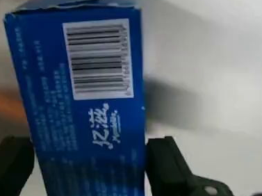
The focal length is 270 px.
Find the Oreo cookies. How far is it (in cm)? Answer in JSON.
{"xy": [81, 119], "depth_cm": 11.8}
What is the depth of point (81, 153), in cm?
12.6
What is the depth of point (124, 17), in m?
0.100
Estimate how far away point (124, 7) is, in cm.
9.9
